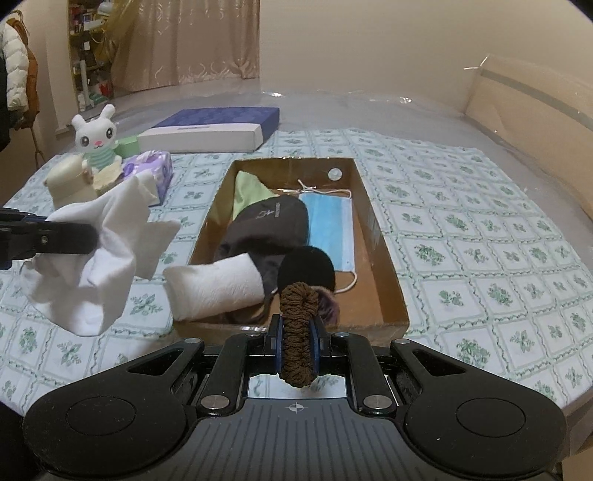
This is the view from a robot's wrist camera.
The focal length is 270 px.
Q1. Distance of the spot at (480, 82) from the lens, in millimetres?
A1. That's 1079 mm.

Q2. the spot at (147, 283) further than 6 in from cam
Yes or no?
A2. yes

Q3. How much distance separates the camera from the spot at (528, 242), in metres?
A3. I'd say 0.429 m.

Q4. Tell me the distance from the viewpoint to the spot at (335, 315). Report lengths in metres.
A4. About 0.257 m.

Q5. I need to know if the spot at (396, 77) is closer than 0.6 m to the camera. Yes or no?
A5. no

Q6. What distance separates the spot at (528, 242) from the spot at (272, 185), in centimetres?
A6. My estimate is 54.0 cm.

